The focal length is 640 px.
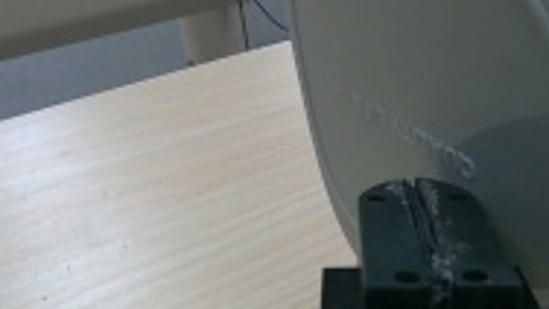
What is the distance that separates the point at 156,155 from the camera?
406 millimetres

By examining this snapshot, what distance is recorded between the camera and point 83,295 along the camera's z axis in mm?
299

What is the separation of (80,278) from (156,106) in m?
0.189

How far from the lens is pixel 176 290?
0.293 m

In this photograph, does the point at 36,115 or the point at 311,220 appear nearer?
the point at 311,220

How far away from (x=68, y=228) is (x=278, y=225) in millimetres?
113

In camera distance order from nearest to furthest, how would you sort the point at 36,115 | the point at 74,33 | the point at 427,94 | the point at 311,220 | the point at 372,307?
1. the point at 372,307
2. the point at 427,94
3. the point at 311,220
4. the point at 36,115
5. the point at 74,33

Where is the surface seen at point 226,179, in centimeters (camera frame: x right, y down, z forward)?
(-2.6, 1.5, 37.1)

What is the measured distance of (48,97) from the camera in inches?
88.51

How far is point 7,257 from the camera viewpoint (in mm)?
333

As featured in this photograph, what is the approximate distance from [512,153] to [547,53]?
1.7 centimetres

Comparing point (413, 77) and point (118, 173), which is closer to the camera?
point (413, 77)

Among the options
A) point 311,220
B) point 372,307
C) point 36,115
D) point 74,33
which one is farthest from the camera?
point 74,33

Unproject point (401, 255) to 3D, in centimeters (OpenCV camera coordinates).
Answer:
(1.8, 1.4, 8.5)

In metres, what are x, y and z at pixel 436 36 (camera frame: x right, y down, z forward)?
(0.024, -0.017, 0.092)

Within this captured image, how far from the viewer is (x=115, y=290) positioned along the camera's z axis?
299 millimetres

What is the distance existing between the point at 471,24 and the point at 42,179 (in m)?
0.357

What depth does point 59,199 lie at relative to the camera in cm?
37.7

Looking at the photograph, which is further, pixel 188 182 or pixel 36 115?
pixel 36 115

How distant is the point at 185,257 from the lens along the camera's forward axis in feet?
1.023

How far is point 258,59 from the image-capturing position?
0.531 m

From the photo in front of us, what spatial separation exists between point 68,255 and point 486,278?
0.283m
